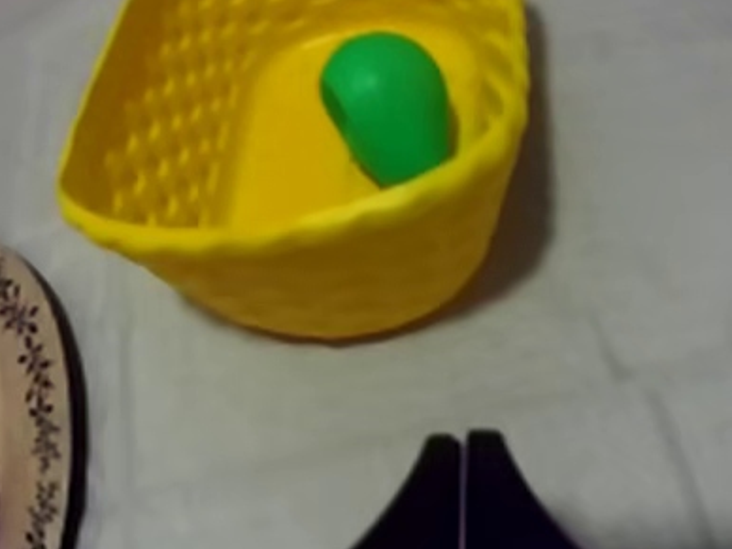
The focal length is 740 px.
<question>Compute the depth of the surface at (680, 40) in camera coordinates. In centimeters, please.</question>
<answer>The surface at (680, 40) sits about 36.2 cm away.</answer>
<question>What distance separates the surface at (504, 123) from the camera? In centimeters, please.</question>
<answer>It's roughly 22.8 cm from the lens.</answer>
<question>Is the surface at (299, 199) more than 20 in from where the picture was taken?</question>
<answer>No</answer>
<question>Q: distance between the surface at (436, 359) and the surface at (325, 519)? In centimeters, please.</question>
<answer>I'd say 8.3 cm.</answer>
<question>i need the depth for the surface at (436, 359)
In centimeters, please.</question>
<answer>About 31.2 cm.</answer>
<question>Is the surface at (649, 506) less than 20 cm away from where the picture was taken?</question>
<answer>No</answer>
